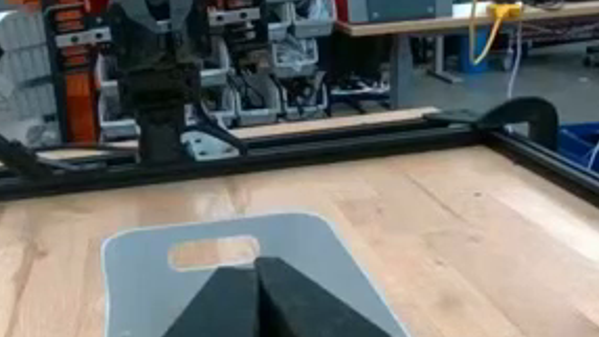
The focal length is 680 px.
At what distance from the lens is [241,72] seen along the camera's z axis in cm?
229.1

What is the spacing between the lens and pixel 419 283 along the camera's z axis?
1.679 ft

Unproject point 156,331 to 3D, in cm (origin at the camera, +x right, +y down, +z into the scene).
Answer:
(-9.2, 10.5, 42.6)

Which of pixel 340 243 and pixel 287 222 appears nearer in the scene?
pixel 340 243

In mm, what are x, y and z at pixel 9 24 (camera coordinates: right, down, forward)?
(-1128, -565, 2509)

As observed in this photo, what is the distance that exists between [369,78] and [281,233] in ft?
7.17

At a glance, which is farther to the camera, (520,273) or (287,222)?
(520,273)

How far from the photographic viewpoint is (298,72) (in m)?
2.26

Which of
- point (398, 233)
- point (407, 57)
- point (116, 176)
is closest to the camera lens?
point (398, 233)

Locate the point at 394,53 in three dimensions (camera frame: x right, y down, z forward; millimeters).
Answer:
(324, -408, 2498)

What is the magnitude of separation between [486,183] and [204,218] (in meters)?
0.28

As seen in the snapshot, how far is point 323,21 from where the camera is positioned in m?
2.19

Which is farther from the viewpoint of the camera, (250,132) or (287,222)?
(250,132)

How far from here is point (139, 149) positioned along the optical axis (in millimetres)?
738

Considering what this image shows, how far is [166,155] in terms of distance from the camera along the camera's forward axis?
2.414ft

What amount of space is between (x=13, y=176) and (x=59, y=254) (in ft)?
0.66

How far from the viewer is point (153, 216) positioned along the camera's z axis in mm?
646

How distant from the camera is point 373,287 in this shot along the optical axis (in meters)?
0.34

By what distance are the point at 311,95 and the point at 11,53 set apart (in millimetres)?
1199

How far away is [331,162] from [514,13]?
174.0 cm

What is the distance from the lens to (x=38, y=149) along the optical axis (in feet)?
2.81

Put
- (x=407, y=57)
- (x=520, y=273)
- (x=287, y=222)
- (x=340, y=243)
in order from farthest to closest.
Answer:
1. (x=407, y=57)
2. (x=520, y=273)
3. (x=287, y=222)
4. (x=340, y=243)

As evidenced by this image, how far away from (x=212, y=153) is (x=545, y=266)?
0.36 metres
